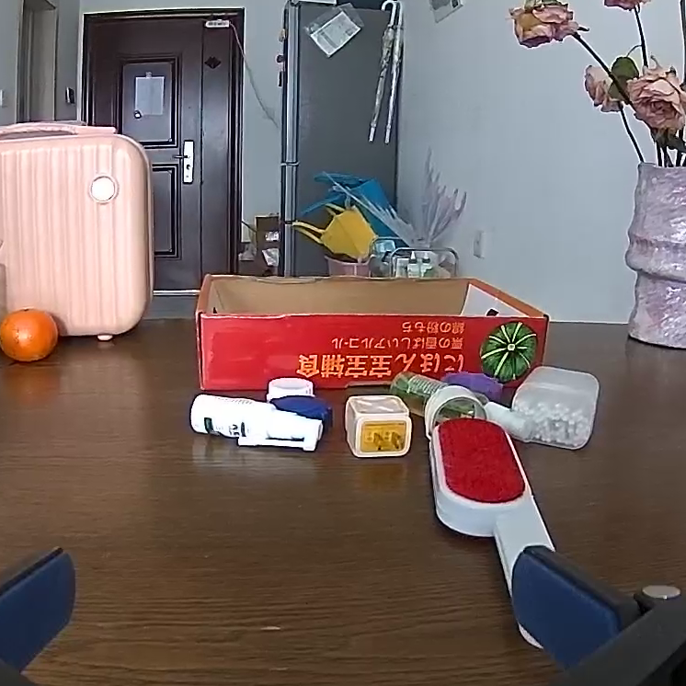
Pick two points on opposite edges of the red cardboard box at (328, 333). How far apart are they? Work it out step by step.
Physical size ≈ 32.3 cm
Opposite edges: (198, 333), (545, 333)
Apparent size = 545 − 198 = 347 px
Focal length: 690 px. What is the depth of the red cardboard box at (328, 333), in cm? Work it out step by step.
Depth = focal length × physical size / apparent size = 690 × 32.3 / 347 = 64.2 cm
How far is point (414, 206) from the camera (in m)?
2.942
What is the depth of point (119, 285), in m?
0.752
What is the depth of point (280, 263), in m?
3.567
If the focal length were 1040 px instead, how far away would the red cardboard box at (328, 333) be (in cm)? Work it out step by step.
Depth = focal length × physical size / apparent size = 1040 × 32.3 / 347 = 96.8 cm
